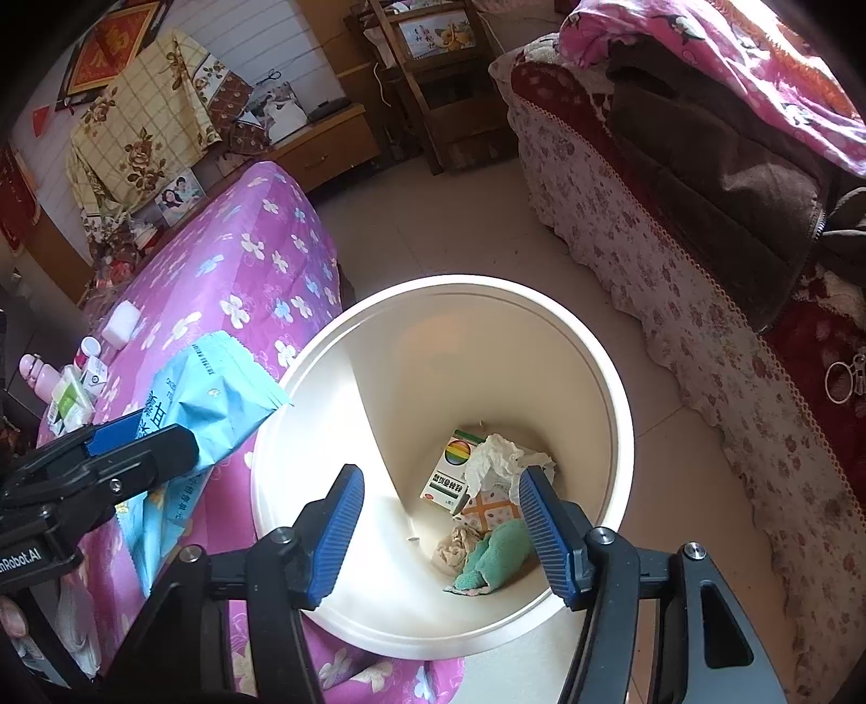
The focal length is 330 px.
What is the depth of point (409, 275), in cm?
86.8
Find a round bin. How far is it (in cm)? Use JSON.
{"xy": [437, 355], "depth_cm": 32.1}
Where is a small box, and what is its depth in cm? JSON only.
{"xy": [446, 485], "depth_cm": 40.4}
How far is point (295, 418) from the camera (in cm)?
26.1
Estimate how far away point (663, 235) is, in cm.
29.0
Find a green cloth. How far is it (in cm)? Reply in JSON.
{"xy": [497, 558], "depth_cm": 28.9}
